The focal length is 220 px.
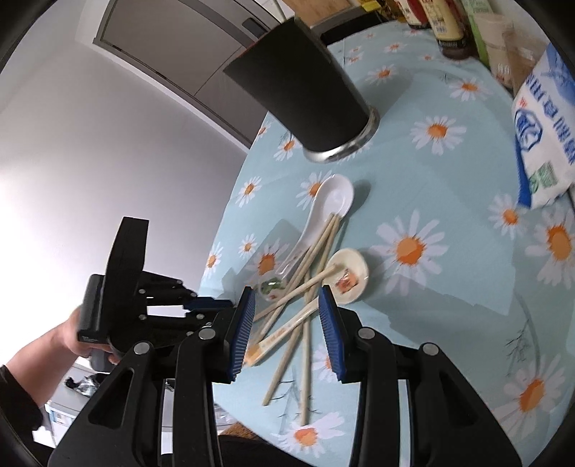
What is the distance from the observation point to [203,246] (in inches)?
58.51

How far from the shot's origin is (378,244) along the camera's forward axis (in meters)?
0.171

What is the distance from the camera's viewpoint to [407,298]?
136 millimetres

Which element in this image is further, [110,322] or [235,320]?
[110,322]

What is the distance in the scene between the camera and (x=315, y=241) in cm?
20.7

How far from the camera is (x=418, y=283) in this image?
135 mm

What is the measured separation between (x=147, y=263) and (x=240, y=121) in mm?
1204

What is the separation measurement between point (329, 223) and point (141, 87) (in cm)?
177.1

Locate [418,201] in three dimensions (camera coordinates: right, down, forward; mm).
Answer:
(112, -31, 159)

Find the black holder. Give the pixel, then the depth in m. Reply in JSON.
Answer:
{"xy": [309, 90], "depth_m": 0.182}

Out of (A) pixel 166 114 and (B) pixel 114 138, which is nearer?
(B) pixel 114 138

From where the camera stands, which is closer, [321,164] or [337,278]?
[337,278]

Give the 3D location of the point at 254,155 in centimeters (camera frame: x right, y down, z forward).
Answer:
(-6.0, -16.6, 41.4)

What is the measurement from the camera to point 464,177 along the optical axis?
13.4 centimetres

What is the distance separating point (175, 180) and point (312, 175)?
53.68 inches

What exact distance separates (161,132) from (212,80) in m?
0.500

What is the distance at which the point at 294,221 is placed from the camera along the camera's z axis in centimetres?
25.3

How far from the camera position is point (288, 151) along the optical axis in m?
0.333
